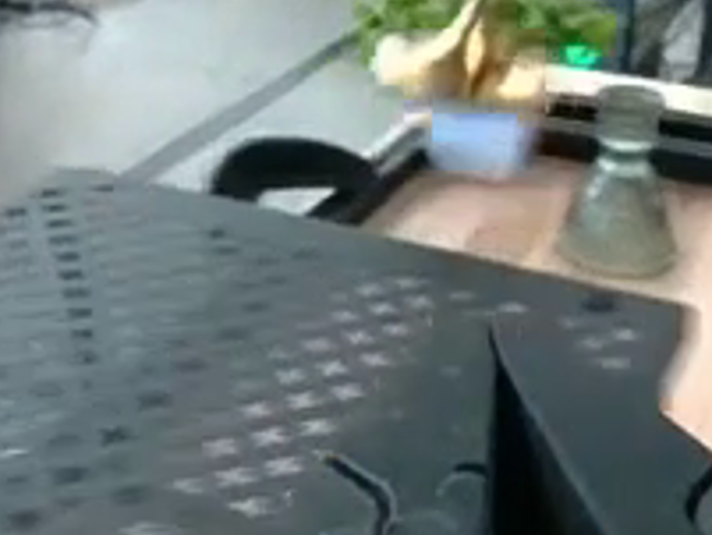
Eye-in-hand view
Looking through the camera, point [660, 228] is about 64 centimeters away.
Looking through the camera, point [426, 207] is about 70 centimeters away.
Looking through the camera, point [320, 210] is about 66 centimeters away.
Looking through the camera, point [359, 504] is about 7 centimeters away.
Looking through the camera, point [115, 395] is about 29 centimeters away.
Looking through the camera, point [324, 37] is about 390 centimeters away.
